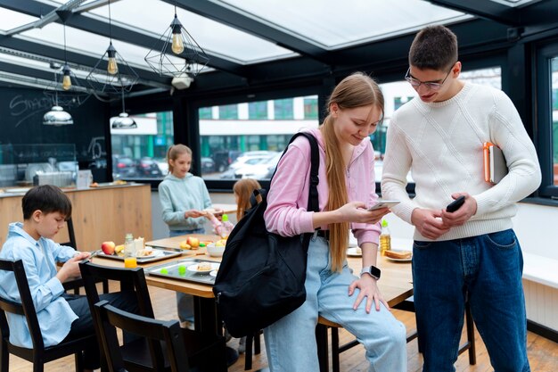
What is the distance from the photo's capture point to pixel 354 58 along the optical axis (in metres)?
5.11

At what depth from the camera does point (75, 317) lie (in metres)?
2.32

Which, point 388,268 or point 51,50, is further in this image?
point 51,50

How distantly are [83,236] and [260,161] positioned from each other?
7.53ft

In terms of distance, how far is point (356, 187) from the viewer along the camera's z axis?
175cm

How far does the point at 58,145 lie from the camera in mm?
7992

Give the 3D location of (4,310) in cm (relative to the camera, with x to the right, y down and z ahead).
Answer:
(-127, 58, 234)

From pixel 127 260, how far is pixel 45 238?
18.1 inches

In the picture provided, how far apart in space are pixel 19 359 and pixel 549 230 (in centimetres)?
377

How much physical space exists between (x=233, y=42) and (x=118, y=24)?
1.18 metres

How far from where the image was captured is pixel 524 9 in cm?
371

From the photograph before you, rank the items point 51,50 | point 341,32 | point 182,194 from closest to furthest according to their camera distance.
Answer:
1. point 182,194
2. point 341,32
3. point 51,50

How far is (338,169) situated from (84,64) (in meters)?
5.43

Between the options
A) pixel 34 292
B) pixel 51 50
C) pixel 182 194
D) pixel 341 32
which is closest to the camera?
pixel 34 292

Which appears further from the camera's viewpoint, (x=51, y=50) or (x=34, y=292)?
(x=51, y=50)

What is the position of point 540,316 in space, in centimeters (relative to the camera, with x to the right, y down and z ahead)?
(181, 90, 351)

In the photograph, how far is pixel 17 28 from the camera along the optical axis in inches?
209

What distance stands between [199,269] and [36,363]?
2.62 feet

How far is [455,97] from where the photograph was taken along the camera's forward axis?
1672 mm

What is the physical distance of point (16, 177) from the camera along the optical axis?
298 inches

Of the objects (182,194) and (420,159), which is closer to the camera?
(420,159)

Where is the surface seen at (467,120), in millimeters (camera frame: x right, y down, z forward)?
(614, -212, 1647)

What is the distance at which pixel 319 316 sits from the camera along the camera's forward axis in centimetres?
165
